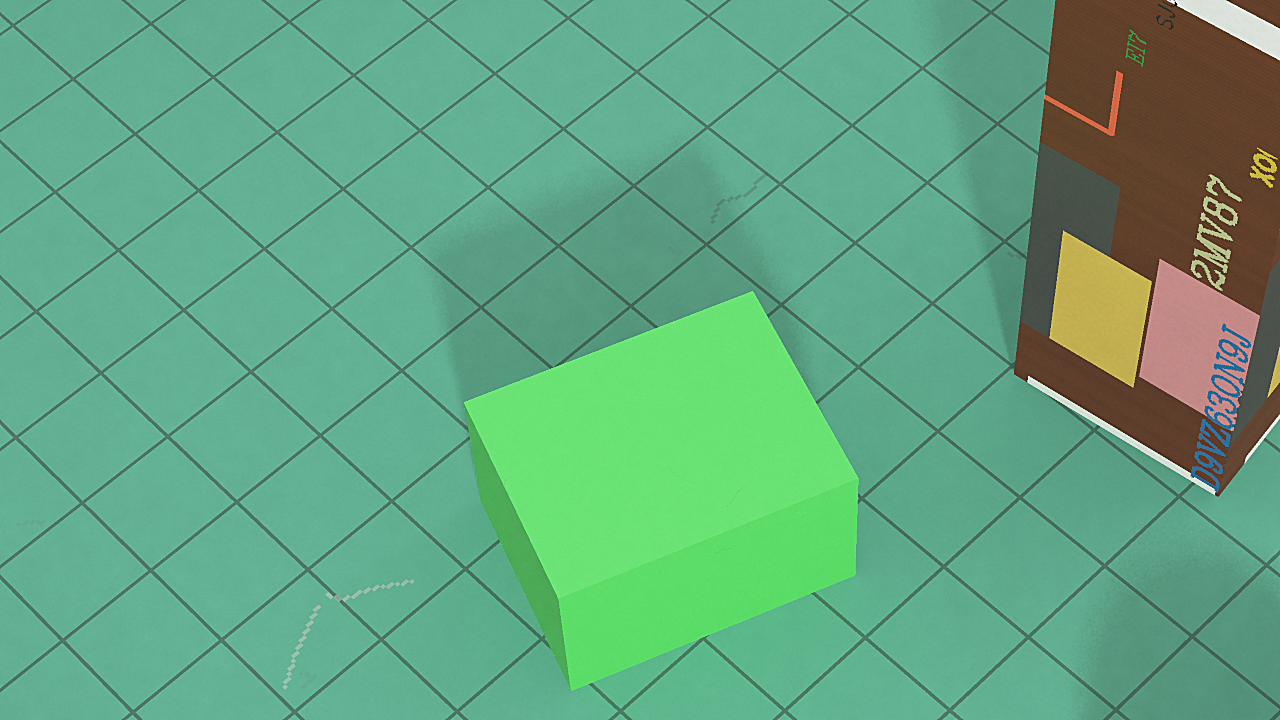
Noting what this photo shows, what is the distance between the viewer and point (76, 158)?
18.54 inches

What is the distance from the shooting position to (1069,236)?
40.4 centimetres

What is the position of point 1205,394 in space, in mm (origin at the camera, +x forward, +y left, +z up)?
(410, -78, -5)

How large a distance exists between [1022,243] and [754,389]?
65mm

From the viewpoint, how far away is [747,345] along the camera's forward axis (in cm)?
41.4

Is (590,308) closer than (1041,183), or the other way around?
(1041,183)

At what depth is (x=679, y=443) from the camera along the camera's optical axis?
15.95 inches

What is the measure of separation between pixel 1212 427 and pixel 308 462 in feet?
0.429

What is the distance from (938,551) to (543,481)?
61 mm

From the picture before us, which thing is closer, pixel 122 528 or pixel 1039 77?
pixel 122 528

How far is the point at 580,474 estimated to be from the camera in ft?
1.322

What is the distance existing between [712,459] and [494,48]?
0.105 metres

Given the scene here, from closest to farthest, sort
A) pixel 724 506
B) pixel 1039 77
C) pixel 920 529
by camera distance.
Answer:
pixel 724 506
pixel 920 529
pixel 1039 77

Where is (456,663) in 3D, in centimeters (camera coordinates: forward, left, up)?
(41.8, 2.6, -4.3)

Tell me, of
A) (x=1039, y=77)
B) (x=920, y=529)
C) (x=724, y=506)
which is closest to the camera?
(x=724, y=506)

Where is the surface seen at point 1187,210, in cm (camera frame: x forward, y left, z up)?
(38.2, -7.0, 1.9)

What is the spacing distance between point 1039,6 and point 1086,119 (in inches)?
3.96

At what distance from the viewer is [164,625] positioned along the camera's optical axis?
423mm

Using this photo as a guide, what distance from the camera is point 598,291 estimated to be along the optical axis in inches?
17.80

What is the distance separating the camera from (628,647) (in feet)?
1.350

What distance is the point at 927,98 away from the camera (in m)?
0.470

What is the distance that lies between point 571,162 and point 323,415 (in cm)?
5.9
